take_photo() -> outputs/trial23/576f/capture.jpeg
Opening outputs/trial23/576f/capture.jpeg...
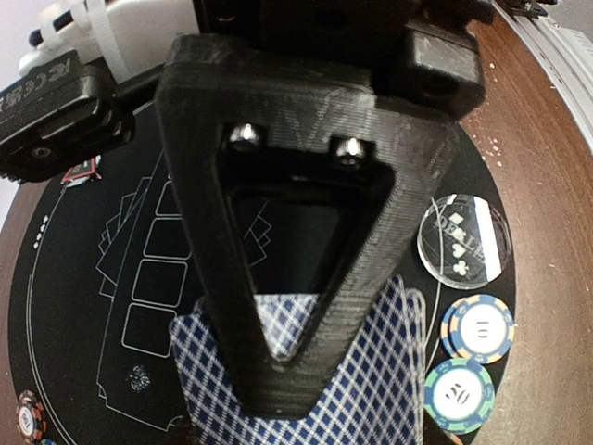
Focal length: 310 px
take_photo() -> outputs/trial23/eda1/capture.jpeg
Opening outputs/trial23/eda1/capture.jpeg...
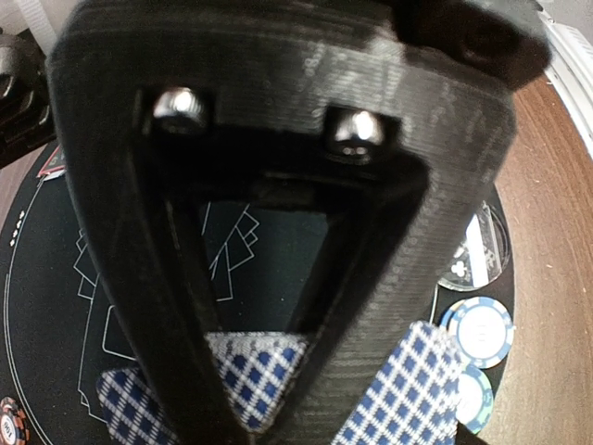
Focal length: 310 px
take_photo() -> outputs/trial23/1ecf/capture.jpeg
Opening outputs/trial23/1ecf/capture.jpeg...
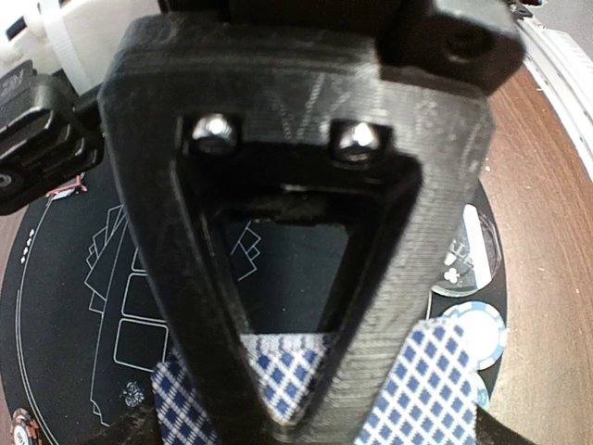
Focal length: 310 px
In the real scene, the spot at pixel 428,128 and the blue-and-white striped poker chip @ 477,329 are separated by 15cm, point to point.
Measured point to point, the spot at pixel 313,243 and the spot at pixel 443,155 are 16cm apart.
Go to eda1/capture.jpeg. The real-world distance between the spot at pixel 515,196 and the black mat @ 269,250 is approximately 17cm.
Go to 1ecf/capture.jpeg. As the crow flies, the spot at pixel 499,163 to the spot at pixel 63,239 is 39cm.
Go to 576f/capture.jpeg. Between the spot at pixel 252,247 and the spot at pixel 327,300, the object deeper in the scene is the spot at pixel 252,247.
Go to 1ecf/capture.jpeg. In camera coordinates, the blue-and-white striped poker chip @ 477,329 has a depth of 15cm.
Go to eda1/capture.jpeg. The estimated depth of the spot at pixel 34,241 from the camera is 22cm.
